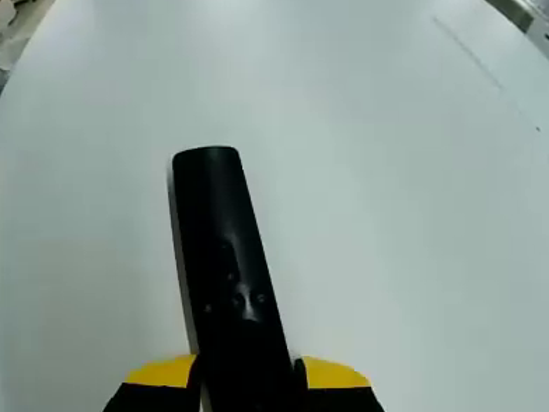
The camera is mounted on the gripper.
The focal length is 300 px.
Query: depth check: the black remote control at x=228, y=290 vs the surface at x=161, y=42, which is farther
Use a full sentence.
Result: Between the black remote control at x=228, y=290 and the surface at x=161, y=42, the object deeper in the scene is the surface at x=161, y=42.
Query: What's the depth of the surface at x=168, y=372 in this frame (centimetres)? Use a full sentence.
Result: The surface at x=168, y=372 has a depth from the camera of 8.5 centimetres.
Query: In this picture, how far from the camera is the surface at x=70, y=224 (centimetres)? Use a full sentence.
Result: The distance between the lens and the surface at x=70, y=224 is 14.4 centimetres.
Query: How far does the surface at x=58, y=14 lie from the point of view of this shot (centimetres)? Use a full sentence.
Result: The camera is separated from the surface at x=58, y=14 by 26.7 centimetres.
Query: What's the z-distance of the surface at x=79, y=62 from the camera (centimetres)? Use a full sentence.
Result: The photo places the surface at x=79, y=62 at a depth of 21.2 centimetres.
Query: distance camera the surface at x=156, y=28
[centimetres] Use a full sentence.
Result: The photo places the surface at x=156, y=28 at a depth of 24.2 centimetres.
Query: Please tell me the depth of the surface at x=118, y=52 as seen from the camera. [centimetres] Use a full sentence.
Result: From the lens, the surface at x=118, y=52 is about 22.0 centimetres away.
